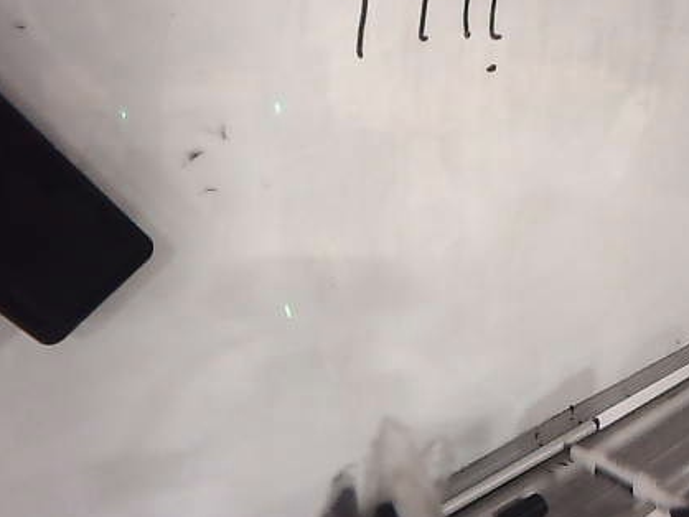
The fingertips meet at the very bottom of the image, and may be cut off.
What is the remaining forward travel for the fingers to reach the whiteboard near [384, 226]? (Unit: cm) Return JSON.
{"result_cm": 25.0}
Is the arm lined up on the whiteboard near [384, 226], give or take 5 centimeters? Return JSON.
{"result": false}
